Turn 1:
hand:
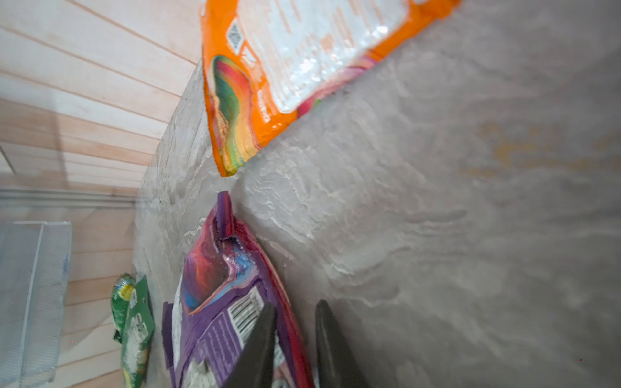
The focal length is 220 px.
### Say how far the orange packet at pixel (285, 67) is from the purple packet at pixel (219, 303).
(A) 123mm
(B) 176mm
A

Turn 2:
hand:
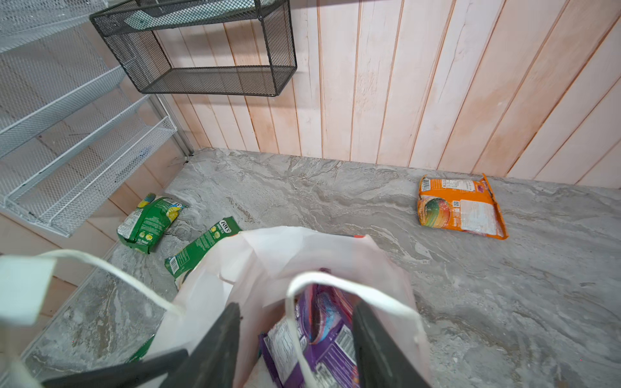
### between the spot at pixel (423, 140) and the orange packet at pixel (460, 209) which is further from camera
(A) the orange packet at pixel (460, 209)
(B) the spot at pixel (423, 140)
B

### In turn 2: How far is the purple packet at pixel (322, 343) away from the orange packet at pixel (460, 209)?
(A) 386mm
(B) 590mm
A

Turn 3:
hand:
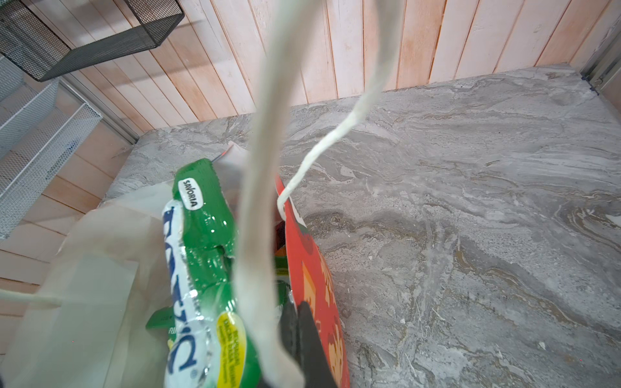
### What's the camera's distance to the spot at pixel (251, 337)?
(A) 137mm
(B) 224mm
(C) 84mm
C

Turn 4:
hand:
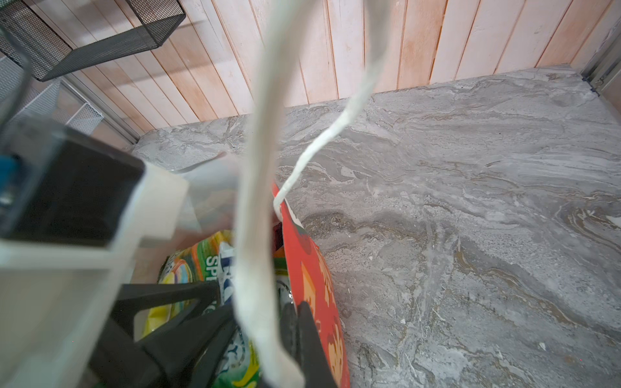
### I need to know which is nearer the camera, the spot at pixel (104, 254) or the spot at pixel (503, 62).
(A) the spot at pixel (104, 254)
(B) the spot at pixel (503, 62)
A

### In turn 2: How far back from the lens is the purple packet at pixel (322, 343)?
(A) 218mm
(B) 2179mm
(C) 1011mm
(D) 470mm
A

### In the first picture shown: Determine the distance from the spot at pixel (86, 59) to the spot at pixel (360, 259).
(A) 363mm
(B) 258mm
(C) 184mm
A

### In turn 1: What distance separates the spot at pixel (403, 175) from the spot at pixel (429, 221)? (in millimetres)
17mm

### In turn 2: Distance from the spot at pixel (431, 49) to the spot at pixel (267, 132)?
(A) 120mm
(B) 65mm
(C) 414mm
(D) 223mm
C

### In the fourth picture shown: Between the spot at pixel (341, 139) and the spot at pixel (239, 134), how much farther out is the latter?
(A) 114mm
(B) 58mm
A

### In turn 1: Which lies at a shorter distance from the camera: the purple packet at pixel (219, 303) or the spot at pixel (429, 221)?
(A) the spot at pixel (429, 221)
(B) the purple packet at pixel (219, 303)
A

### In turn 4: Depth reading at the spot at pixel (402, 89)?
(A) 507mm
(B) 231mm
A

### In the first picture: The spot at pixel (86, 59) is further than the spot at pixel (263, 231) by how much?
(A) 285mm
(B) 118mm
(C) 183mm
B

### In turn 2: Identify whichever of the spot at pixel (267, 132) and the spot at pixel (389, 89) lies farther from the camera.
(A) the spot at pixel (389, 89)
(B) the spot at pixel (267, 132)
B

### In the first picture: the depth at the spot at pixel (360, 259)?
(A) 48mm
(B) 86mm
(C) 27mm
B

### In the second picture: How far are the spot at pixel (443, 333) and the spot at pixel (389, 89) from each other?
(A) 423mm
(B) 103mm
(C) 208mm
A

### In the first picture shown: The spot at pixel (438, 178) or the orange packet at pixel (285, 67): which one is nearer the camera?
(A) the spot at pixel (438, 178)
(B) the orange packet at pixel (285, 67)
A

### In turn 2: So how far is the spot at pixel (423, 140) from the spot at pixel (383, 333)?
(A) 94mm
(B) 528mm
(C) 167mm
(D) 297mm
B

